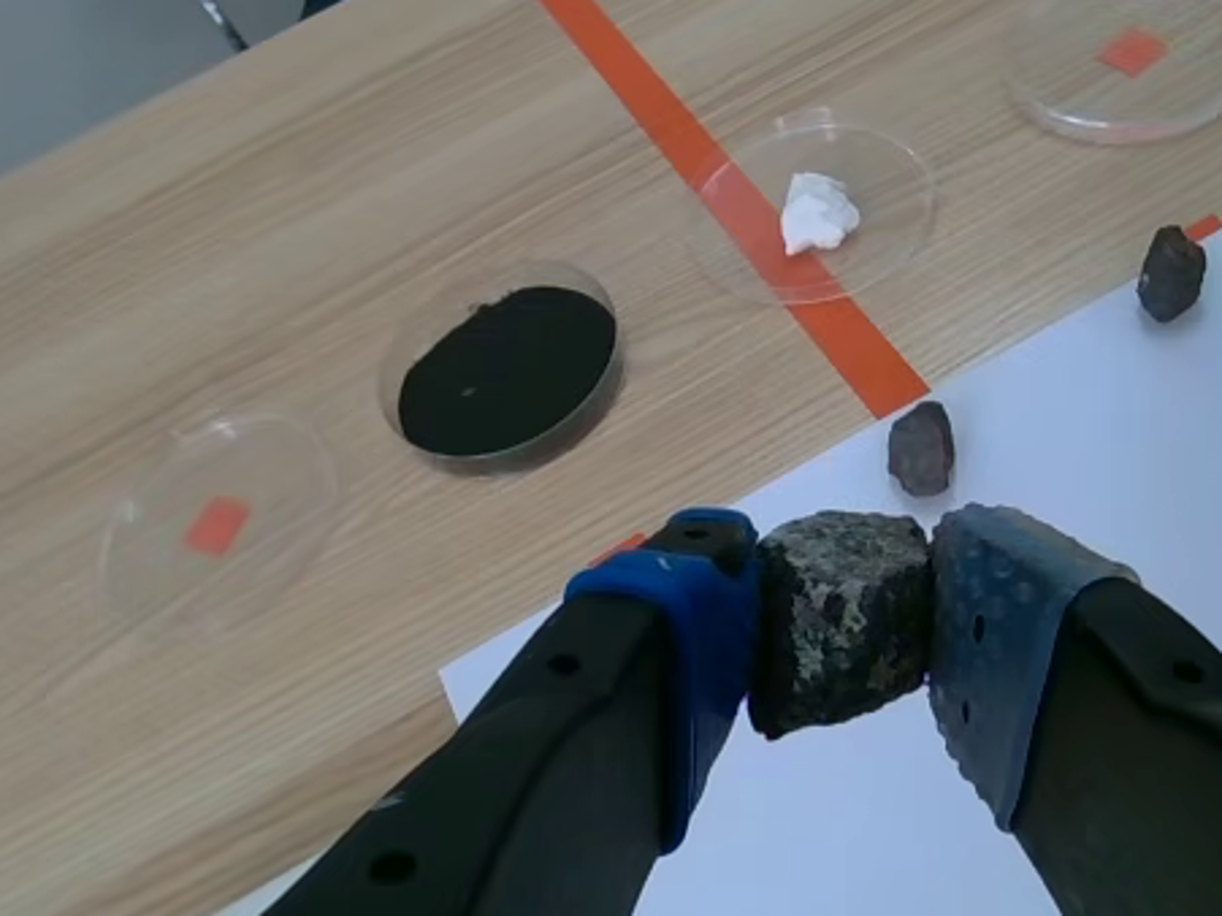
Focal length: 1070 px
[request] How do the grey-brown speckled mineral seen at (844, 627) and the black powder dish seen at (518, 378) compare, which is closer to the camera?
[reply] the grey-brown speckled mineral
[request] How much is the width of the grey-brown speckled mineral seen at (844, 627)?
[reply] 2.4 cm
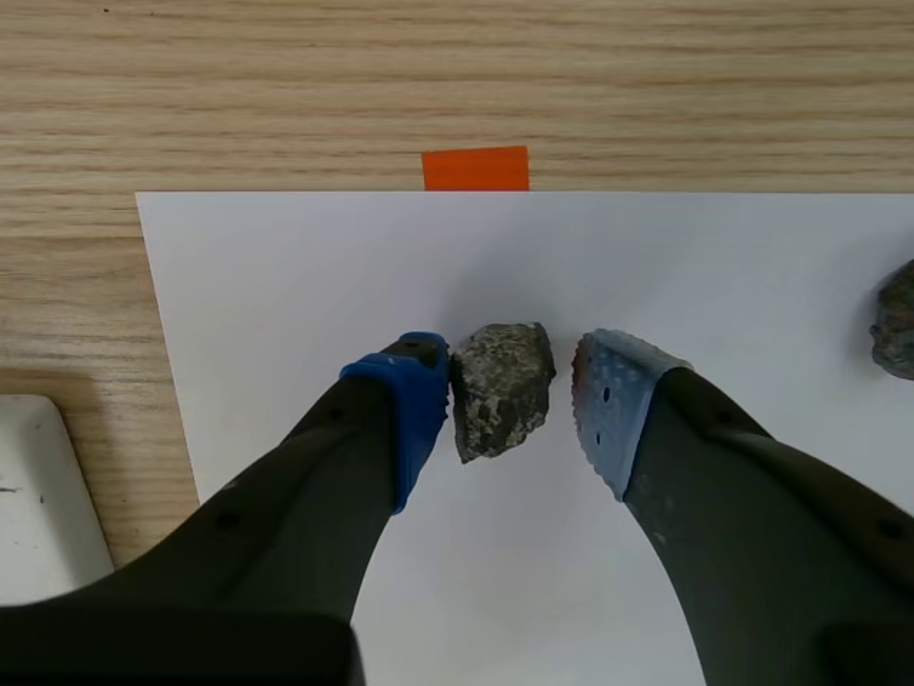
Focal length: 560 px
[request] How do the white sheet seen at (511, 575) and the grey-brown speckled mineral seen at (503, 368) compare, which is closer to the camera?
[reply] the grey-brown speckled mineral
